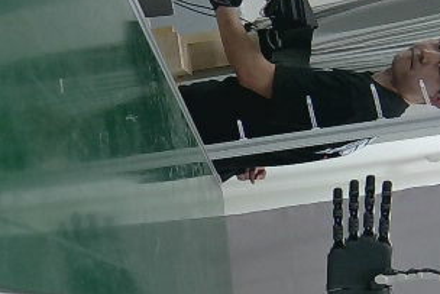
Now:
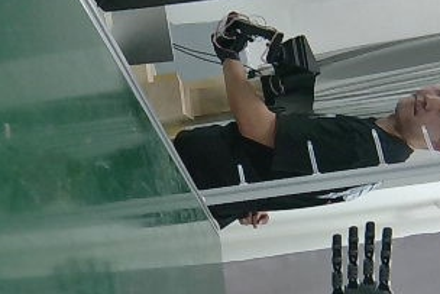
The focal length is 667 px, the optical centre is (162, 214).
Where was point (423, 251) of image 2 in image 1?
[420, 204]
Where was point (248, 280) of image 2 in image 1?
[249, 234]
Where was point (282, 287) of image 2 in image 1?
[283, 241]
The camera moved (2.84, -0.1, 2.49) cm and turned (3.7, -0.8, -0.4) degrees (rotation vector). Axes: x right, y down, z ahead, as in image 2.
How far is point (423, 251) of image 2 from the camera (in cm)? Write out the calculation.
In image 1: (420, 204)
Lens distortion: small
Without the rotation = (420, 204) rotated by (-3.7, 0.8, 0.4) degrees = (431, 249)
Disparity in x = 431 - 423 = 8 px, too small to triangulate
Depth by eye ≈ 137.1 cm
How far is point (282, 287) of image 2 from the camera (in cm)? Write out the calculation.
In image 1: (283, 241)
Lens distortion: small
Without the rotation = (283, 241) rotated by (-3.7, 0.8, 0.4) degrees = (293, 285)
Disparity in x = 293 - 282 = 11 px
Pixels from centre = 293 - 162 = 131 px
Depth = (focal length × move right - pixels from centre × move ahead) / disparity = (667 × 2.84 - 131 × 2.49) / 11 = (1894.28 - 326.19) / 11 = 1568.09 / 11 = 142.6 cm
